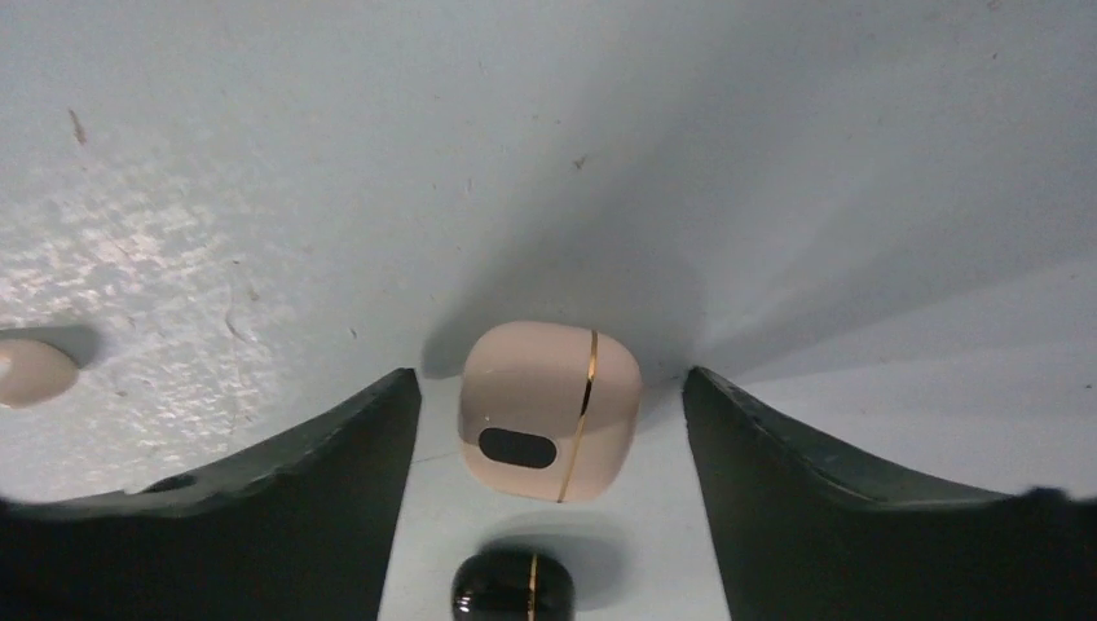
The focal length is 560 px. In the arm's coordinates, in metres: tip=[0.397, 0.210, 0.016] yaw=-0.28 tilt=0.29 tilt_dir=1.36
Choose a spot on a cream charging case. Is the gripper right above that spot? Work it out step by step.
Cream charging case: at (550, 412)
Spot straight below the gripper: (551, 376)
Gap right in the picture ~ 0.001 m
Gap up in the picture ~ 0.008 m, ignoring height (the point only appears below the landing spot because of the viewpoint)
Picture right, in the arm's axes = (cos(yaw), sin(yaw)) = (cos(-0.28), sin(-0.28)) = (0.961, -0.276)
Picture up, in the arm's axes = (-sin(yaw), cos(yaw)) = (0.276, 0.961)
Move = gap right * picture right + gap up * picture up = 0.001 * (0.961, -0.276) + 0.008 * (0.276, 0.961) = (0.003, 0.007) m
Target = tip + move = (0.397, 0.210) + (0.003, 0.007) = (0.400, 0.217) m
Distance to move = sqrt(0.003**2 + 0.007**2) = 0.008 m
Lined up (within 0.02 m)? 0.008 < 0.02, so yes
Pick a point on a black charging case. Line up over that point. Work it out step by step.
Black charging case: at (514, 589)
Spot straight below the gripper: (551, 376)
Gap right in the picture ~ -0.013 m
Gap up in the picture ~ -0.086 m
Picture right, in the arm's axes = (cos(yaw), sin(yaw)) = (cos(-0.28), sin(-0.28)) = (0.961, -0.276)
Picture up, in the arm's axes = (-sin(yaw), cos(yaw)) = (0.276, 0.961)
Move = gap right * picture right + gap up * picture up = -0.013 * (0.961, -0.276) + (-0.086) * (0.276, 0.961) = (-0.036, -0.079) m
Target = tip + move = (0.397, 0.210) + (-0.036, -0.079) = (0.361, 0.131) m
Distance to move = sqrt((-0.036)**2 + (-0.079)**2) = 0.087 m
Already lined up (within 0.02 m)? 0.087 >= 0.02, so no
